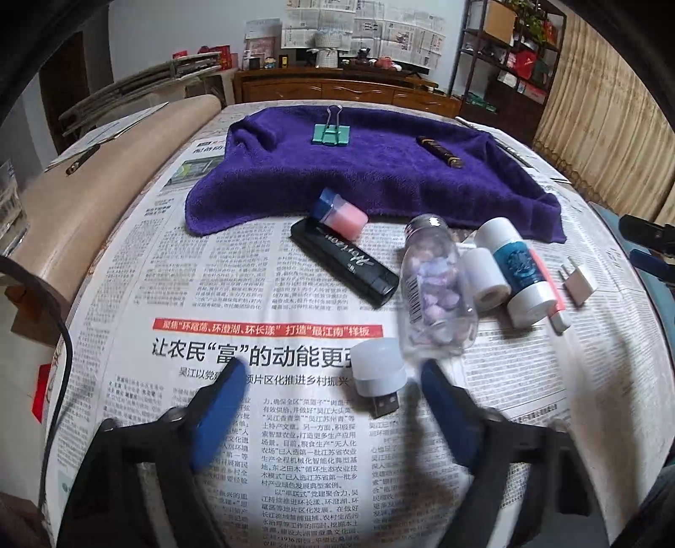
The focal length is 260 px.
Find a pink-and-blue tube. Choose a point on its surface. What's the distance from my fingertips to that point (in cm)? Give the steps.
Where the fingertips would meet: at (333, 361), depth ≈ 13.1 cm
Pink-and-blue tube: at (340, 213), depth ≈ 15.6 cm
Forward = object depth - fingertip depth = 15.6 - 13.1 = 2.5 cm
Right of the fingertips ≈ 0.4 cm
Down from the fingertips ≈ -8.4 cm
Distance = sqrt(forward^2 + right^2 + down^2) = sqrt(2.5^2 + 0.4^2 + (-8.4)^2) = 8.8 cm
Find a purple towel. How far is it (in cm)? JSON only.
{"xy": [380, 169], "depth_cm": 17.2}
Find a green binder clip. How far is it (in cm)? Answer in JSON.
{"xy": [331, 134], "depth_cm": 26.4}
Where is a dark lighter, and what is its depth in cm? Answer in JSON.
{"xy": [439, 151], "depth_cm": 27.3}
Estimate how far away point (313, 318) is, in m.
0.139
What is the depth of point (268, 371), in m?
0.121
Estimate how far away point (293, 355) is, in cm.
12.6
